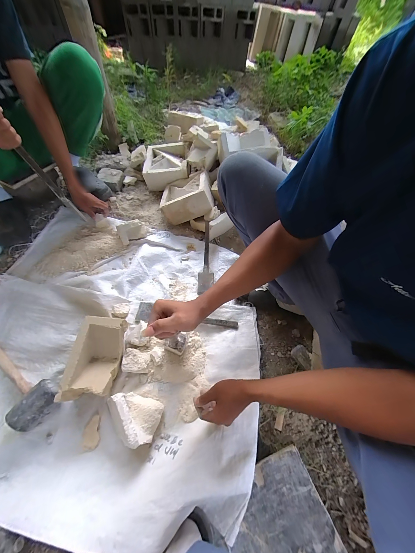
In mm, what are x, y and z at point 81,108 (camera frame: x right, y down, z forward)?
(-419, -557, 681)

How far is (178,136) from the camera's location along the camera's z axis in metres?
1.23

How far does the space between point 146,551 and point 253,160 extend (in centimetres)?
76.5

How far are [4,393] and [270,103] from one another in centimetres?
202.6

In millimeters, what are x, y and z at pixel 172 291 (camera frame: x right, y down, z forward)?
(-120, 52, 709)

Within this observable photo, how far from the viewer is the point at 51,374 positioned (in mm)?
556

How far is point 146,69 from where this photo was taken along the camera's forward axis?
4.330 ft

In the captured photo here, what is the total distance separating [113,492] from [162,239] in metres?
0.71

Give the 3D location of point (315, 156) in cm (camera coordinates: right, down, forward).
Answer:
(14.9, -16.4, 28.2)

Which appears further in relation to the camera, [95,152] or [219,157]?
[95,152]

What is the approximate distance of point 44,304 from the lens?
25.18 inches

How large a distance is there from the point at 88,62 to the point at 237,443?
3.359 ft

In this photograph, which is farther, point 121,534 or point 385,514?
point 121,534

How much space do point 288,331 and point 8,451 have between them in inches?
30.31

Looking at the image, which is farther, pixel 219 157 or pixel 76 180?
pixel 219 157

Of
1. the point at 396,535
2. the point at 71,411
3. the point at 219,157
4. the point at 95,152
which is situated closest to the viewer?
the point at 396,535

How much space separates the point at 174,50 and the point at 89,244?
162.4 centimetres

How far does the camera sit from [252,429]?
0.49 m

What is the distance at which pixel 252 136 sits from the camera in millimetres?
916

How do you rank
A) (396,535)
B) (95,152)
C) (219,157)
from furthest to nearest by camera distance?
(95,152) → (219,157) → (396,535)

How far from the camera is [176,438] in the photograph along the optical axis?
1.631 ft

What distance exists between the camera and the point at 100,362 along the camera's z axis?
1.807 ft

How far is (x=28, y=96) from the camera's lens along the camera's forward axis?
0.58 metres
